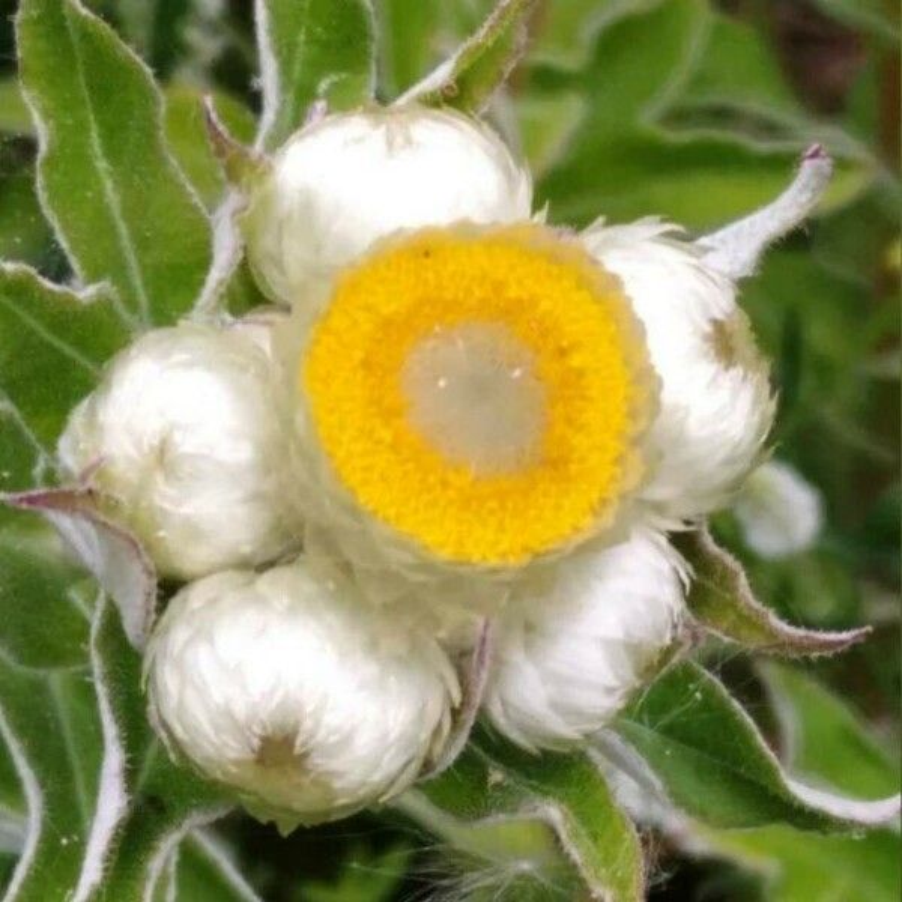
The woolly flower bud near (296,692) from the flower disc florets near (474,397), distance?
approximately 1.5cm
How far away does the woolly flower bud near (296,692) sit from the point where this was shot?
approximately 11.4cm
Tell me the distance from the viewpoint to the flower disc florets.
approximately 11.9cm
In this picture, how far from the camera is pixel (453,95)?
approximately 13.2cm
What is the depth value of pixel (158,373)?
approximately 11.9cm
